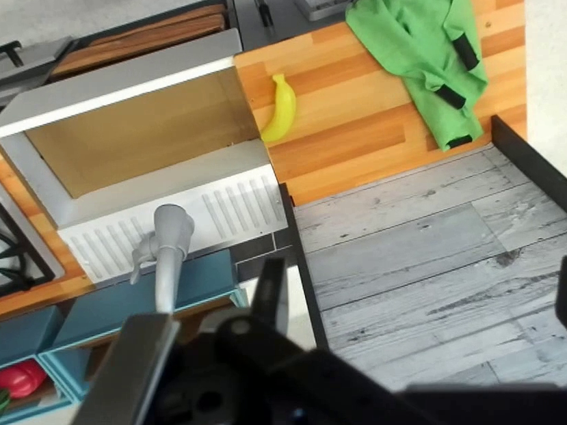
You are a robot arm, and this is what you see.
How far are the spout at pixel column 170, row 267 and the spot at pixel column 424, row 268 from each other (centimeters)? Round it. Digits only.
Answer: 31
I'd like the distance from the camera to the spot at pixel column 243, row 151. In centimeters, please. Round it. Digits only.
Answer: 80
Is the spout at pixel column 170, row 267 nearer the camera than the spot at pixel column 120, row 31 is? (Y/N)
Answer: Y
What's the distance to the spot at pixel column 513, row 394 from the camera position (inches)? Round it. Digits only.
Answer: 4
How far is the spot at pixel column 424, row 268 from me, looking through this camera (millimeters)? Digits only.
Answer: 576
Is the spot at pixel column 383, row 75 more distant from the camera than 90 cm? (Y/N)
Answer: N
